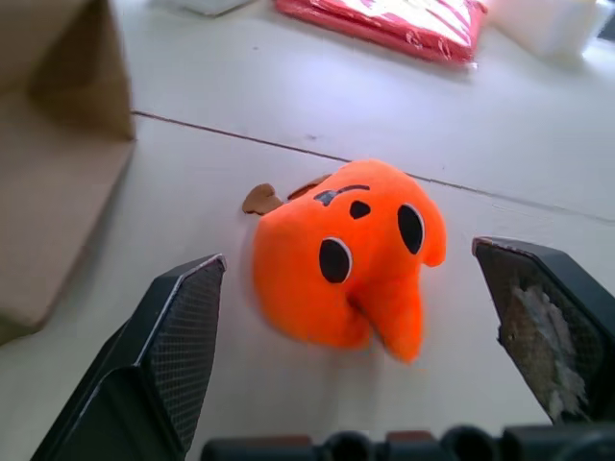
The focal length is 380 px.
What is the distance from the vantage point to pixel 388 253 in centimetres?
14.5

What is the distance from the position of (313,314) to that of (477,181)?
0.529 feet

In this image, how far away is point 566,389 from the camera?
2.63 inches

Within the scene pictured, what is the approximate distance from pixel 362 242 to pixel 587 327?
8.5cm

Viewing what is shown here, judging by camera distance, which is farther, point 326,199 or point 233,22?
point 233,22

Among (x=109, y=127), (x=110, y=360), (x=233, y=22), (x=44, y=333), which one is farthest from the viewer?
(x=233, y=22)

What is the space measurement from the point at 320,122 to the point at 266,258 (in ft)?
0.444

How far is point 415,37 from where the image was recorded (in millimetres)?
346

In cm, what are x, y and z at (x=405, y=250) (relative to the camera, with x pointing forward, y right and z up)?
(14.7, 4.0, -0.8)

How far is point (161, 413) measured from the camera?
0.210 ft

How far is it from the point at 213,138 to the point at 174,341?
6.55 inches

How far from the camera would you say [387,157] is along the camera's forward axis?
0.239m

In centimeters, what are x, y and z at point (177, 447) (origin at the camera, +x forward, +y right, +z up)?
(6.8, -2.3, -3.9)

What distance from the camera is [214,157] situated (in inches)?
8.14

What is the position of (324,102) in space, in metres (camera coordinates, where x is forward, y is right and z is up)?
(0.266, 0.015, 0.090)

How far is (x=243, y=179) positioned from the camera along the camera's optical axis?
0.656 feet

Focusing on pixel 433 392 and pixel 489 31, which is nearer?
pixel 433 392

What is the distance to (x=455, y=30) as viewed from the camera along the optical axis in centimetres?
36.7

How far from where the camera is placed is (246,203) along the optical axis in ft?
0.620

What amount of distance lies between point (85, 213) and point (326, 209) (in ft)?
0.348

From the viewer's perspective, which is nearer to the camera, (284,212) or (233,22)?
(284,212)

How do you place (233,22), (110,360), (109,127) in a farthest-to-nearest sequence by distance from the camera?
(233,22)
(109,127)
(110,360)

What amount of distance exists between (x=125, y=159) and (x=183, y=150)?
0.097 ft
